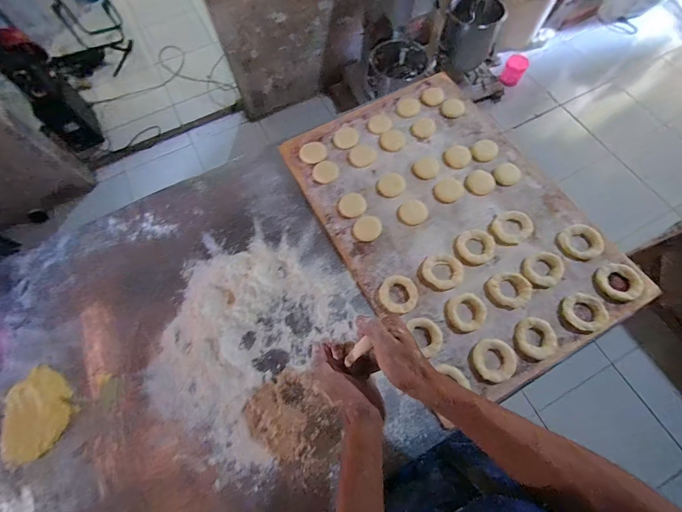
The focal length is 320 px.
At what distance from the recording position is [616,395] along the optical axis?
1.339m

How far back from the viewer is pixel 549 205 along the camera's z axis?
0.591 meters

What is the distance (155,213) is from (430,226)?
534 mm

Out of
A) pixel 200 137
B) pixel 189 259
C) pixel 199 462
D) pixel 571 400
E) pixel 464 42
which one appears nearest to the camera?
pixel 199 462

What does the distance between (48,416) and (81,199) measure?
66.38 inches

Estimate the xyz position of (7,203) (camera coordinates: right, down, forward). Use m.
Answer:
(-1.447, -0.227, 1.387)

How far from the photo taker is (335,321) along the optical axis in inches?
21.34

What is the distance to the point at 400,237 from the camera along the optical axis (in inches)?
22.92

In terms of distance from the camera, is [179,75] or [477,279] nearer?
[477,279]

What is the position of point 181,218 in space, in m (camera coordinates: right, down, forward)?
(-0.312, -0.072, 0.624)

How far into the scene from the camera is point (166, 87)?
2017mm

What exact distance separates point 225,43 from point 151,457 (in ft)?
5.851

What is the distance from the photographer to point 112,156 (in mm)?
1859

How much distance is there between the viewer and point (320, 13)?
1.648 metres

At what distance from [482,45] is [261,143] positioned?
4.330 feet

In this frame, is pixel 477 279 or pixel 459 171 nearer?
pixel 477 279

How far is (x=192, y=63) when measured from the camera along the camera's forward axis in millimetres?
2079

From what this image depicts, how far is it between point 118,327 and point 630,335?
71.45 inches

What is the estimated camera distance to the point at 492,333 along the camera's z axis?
51.6cm

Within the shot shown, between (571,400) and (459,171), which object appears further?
(571,400)

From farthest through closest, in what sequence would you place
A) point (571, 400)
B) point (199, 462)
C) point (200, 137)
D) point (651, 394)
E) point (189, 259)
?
1. point (200, 137)
2. point (571, 400)
3. point (651, 394)
4. point (189, 259)
5. point (199, 462)

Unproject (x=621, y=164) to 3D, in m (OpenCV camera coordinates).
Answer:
(1.453, -0.475, 1.659)

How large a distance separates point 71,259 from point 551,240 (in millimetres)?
880
